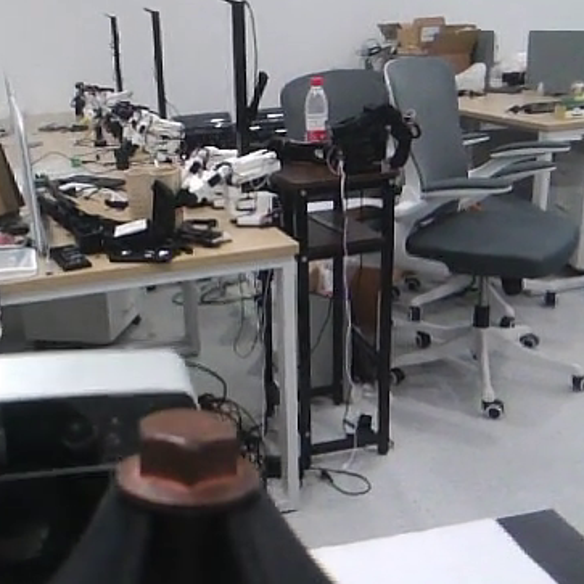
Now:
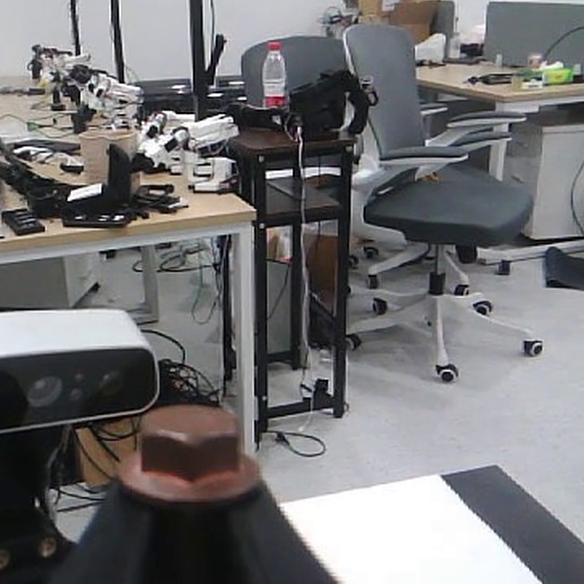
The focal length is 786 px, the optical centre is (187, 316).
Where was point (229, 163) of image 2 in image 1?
[271, 197]
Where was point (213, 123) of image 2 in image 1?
[255, 158]
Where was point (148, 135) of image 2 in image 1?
[192, 171]
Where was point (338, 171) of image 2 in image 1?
[380, 202]
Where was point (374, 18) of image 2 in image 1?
[413, 49]
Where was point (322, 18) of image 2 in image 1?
[360, 50]
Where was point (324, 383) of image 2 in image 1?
[367, 419]
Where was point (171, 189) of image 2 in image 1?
[214, 223]
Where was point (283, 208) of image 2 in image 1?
[325, 241]
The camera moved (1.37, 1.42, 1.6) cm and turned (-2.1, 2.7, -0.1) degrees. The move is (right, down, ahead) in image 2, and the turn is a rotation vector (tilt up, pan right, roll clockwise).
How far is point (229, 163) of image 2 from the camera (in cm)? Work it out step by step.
Match in image 1: (271, 197)
Lens distortion: small
With the camera's turn undone = (271, 197) rotated by (2.1, -2.7, 0.1) degrees = (234, 168)
Shift in x = 234 - 229 = 5 px, too small to triangulate
Depth ≈ 197.8 cm
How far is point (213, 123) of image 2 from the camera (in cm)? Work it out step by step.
Match in image 1: (255, 158)
Lens distortion: small
With the camera's turn undone = (255, 158) rotated by (2.1, -2.7, 0.1) degrees = (219, 128)
Shift in x = 219 - 213 = 6 px, too small to triangulate
Depth ≈ 196.7 cm
